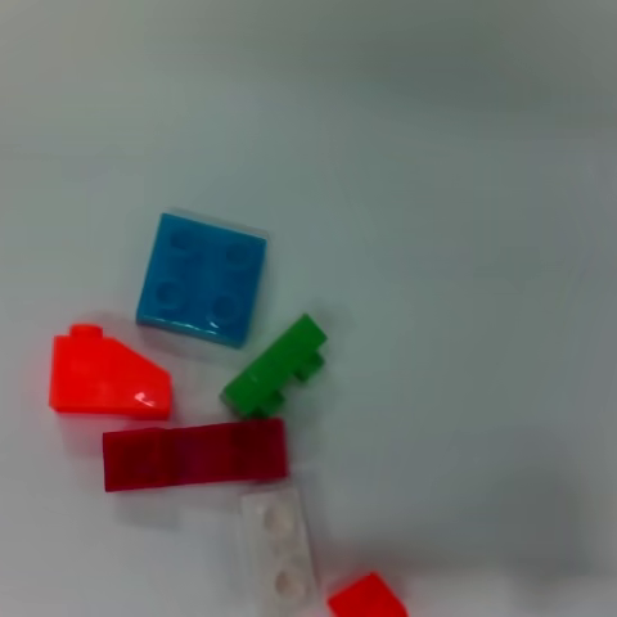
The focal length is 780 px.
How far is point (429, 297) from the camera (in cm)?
23.2
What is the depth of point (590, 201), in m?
0.24
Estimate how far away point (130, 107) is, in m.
0.24
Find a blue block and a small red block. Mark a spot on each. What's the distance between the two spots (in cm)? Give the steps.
Blue block: at (203, 278), depth ≈ 21.6 cm
Small red block: at (366, 597), depth ≈ 20.4 cm
Gap in the image plane ≈ 9.4 cm
Depth gap = 21.6 − 20.4 = 1.2 cm
Distance = √(gap in the image plane² + depth gap²) = √(9.4² + 1.2²) = 9.5 cm
